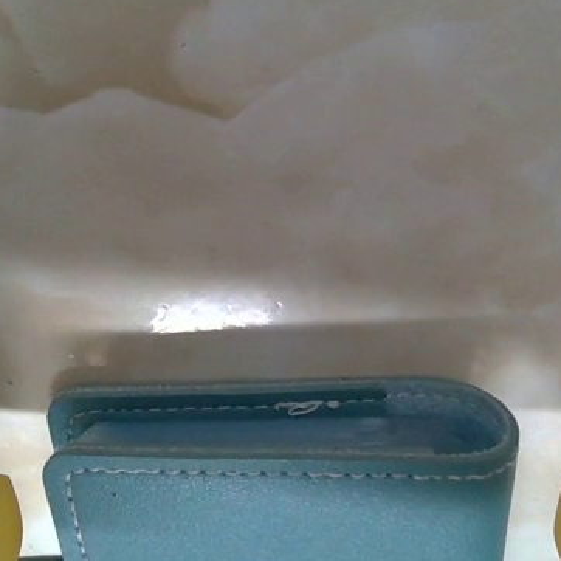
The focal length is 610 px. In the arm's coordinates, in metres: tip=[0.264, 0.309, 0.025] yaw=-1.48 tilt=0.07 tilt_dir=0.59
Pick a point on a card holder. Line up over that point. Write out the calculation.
Card holder: pixel (310, 507)
Going straight down, the gripper lands at: (289, 503)
Offset right in the image ~ 0.003 m
Offset up in the image ~ 0.003 m
Image right, in the arm's axes = (cos(yaw), sin(yaw)) = (cos(-1.48), sin(-1.48)) = (0.091, -0.996)
Image up, in the arm's axes = (-sin(yaw), cos(yaw)) = (0.996, 0.091)
Move = offset right * image right + offset up * image up = 0.003 * (0.091, -0.996) + 0.003 * (0.996, 0.091) = (0.003, -0.003) m
New position = tip + move = (0.264, 0.309) + (0.003, -0.003) = (0.267, 0.306) m
Distance to move = sqrt(0.003**2 + (-0.003)**2) = 0.004 m
Lined up to begin with (within 0.02 m)? 0.004 < 0.02, so yes
